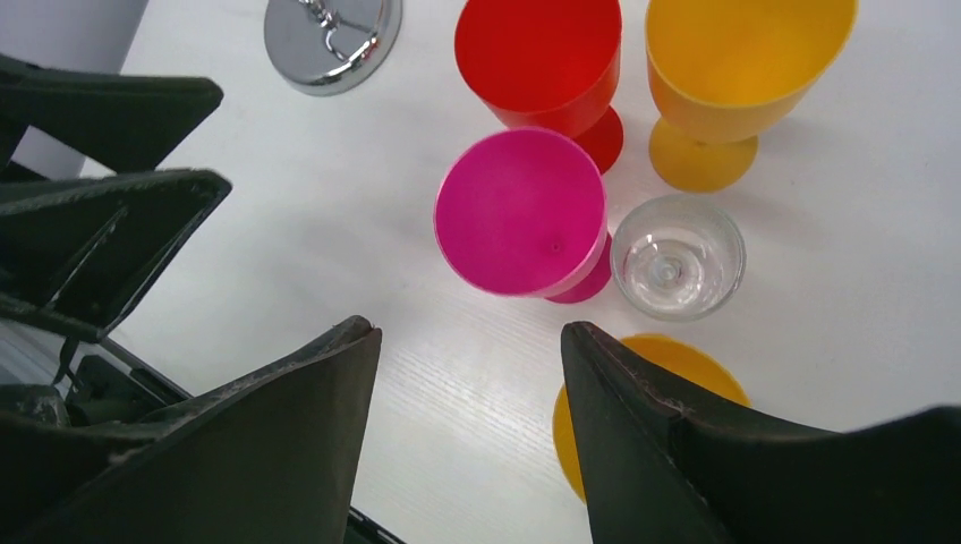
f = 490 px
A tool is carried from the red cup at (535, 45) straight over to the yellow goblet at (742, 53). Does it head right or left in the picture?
Right
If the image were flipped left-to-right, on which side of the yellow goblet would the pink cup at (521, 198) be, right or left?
Right
